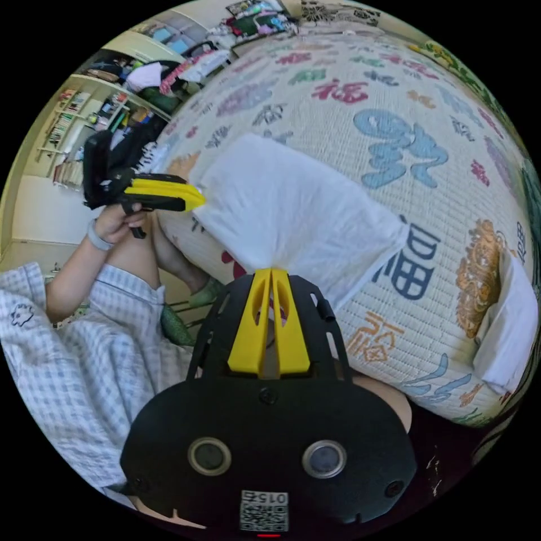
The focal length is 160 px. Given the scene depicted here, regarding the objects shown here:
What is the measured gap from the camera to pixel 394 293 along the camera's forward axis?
15.9 centimetres

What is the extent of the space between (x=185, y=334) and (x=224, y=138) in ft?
1.569

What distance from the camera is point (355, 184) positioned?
0.178 m

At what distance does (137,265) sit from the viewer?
0.363 m

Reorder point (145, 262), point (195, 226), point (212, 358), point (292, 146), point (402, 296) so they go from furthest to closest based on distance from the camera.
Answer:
point (145, 262), point (195, 226), point (292, 146), point (402, 296), point (212, 358)

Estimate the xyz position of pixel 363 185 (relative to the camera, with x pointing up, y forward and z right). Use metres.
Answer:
(0.120, 0.174, 0.125)

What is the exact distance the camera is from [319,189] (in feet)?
0.654

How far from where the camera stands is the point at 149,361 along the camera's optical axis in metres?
0.231

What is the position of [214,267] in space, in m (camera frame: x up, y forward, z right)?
(0.014, 0.292, -0.109)

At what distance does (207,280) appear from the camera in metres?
0.652

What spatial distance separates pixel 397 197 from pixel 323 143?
0.143 m

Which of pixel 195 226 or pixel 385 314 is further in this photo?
pixel 195 226

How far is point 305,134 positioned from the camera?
20.6cm

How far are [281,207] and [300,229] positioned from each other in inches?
1.80

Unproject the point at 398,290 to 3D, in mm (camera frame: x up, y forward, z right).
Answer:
(-20, 158, 156)

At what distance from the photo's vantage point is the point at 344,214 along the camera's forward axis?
0.186 m

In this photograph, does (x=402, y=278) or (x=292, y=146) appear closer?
(x=402, y=278)

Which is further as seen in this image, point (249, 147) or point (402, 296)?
point (249, 147)

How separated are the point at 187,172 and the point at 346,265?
43.3cm

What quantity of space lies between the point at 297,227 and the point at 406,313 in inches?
7.24

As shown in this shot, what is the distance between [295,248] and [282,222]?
4.3cm

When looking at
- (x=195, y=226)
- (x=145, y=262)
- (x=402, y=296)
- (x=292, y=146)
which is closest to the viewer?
(x=402, y=296)

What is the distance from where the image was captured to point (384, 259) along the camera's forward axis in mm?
165
